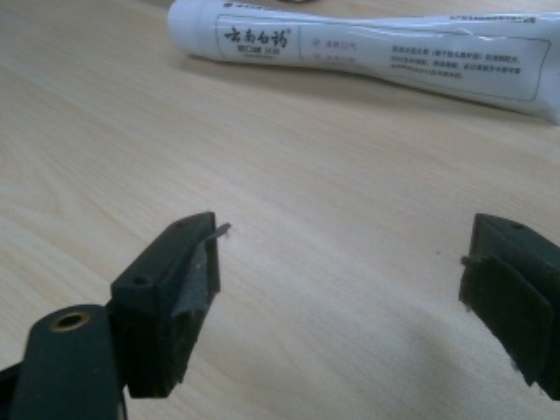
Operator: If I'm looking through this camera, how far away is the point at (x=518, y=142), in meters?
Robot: About 0.157 m from the camera.
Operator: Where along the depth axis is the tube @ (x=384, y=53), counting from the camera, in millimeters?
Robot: About 164 mm from the camera.
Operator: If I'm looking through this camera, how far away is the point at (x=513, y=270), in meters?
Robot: I'd say 0.074 m.
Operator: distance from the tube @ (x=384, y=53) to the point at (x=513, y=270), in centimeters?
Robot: roughly 12.1 cm
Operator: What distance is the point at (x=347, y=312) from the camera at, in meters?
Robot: Maybe 0.129 m.
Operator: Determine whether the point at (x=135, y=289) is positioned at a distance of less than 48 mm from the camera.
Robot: no
